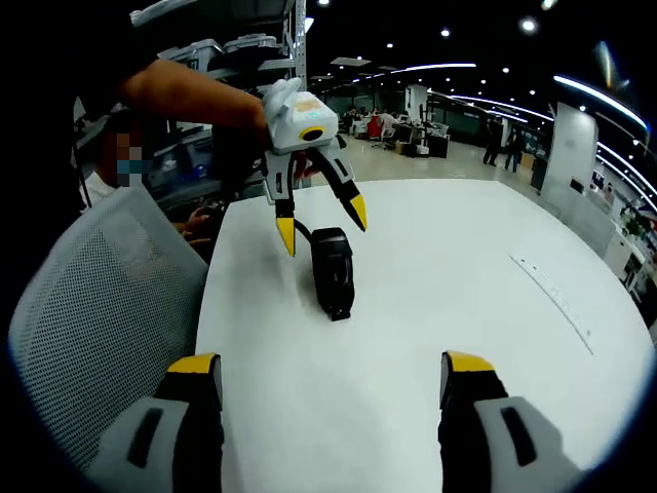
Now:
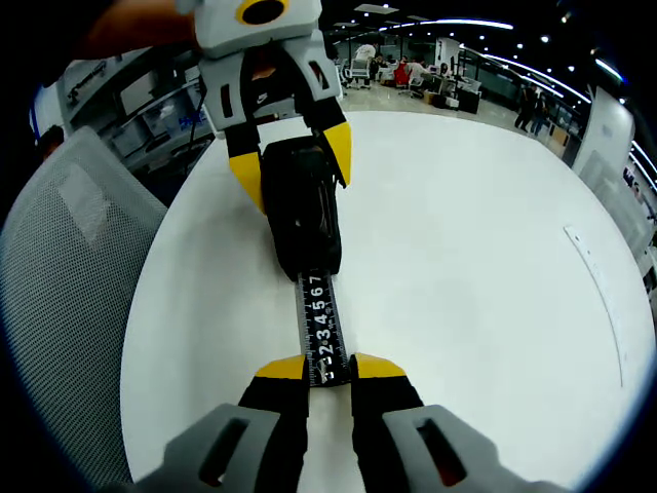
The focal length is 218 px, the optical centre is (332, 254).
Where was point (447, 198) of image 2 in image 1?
[416, 254]
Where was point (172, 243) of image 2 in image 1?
[226, 293]
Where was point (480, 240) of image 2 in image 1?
[439, 278]
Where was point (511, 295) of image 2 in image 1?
[463, 308]
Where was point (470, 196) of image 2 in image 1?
[433, 249]
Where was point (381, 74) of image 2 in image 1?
[355, 127]
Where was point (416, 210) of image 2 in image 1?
[396, 264]
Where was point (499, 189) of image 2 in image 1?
[455, 239]
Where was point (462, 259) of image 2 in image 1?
[427, 291]
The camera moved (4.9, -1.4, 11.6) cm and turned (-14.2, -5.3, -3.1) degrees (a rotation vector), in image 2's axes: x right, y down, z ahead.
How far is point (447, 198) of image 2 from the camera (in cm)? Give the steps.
Same point in image 1: (416, 254)
Lens distortion: too large to triangulate
Estimated depth ≈ 22.3 cm
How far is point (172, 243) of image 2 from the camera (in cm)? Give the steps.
Same point in image 1: (226, 293)
Lens distortion: too large to triangulate
Estimated depth ≈ 20.0 cm
